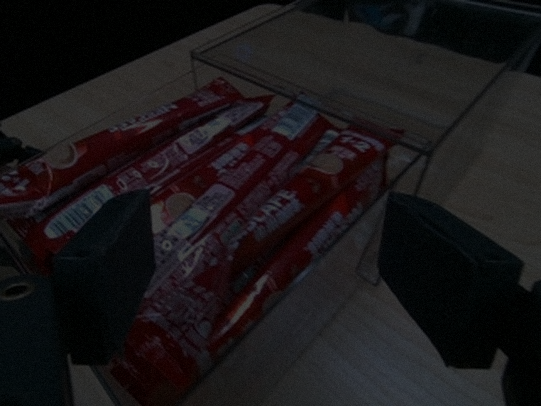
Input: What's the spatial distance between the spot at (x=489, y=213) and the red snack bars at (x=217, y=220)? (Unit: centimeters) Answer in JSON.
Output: {"answer_cm": 23.3}
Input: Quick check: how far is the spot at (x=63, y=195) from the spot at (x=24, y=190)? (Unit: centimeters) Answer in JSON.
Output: {"answer_cm": 1.6}
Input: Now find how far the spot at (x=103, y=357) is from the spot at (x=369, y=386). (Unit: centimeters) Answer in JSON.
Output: {"answer_cm": 17.2}
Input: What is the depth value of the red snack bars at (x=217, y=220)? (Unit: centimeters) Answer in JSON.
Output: {"answer_cm": 14.4}
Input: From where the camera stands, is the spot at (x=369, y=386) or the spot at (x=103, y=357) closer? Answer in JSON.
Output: {"answer": "spot at (x=103, y=357)"}
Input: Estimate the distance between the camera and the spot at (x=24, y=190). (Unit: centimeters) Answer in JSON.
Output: {"answer_cm": 15.3}
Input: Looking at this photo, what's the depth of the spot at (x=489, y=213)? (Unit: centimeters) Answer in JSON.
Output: {"answer_cm": 28.9}
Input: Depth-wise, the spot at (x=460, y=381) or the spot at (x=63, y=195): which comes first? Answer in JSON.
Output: {"answer": "spot at (x=63, y=195)"}
